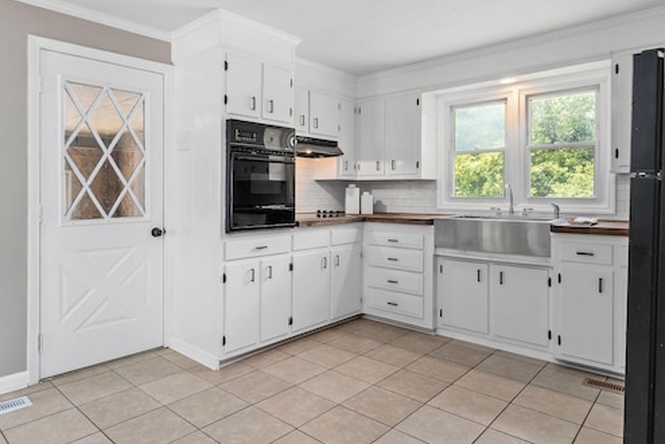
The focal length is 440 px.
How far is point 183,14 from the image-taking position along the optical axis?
9.85 ft

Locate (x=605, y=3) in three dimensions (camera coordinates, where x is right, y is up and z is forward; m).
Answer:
(1.81, 1.47, 3.04)

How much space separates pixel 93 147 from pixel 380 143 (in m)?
2.80

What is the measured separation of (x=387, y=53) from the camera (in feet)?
13.2

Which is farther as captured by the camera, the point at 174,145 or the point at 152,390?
the point at 174,145

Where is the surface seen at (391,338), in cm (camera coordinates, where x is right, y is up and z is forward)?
(49, -99, 390)

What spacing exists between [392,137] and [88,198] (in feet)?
9.63

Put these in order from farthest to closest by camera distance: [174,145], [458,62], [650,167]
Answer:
1. [458,62]
2. [174,145]
3. [650,167]

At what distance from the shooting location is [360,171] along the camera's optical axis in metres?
4.83

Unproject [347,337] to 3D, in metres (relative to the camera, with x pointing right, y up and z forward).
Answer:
(0.12, -0.99, 3.91)

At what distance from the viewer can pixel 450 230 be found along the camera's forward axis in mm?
3853

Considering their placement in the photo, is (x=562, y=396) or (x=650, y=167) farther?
(x=562, y=396)

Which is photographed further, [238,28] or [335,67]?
[335,67]

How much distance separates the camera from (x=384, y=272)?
14.0 feet

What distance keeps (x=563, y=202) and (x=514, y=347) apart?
133 centimetres

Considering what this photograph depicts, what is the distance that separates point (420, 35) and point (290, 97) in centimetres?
117

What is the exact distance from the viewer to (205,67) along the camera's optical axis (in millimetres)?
3172

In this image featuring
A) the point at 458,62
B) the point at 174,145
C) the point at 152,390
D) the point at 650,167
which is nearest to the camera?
the point at 650,167

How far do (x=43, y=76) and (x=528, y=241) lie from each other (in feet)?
11.8

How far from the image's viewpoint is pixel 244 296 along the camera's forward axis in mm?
3277

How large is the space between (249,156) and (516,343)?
252cm

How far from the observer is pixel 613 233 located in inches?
121

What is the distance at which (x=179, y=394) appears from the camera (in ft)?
8.93
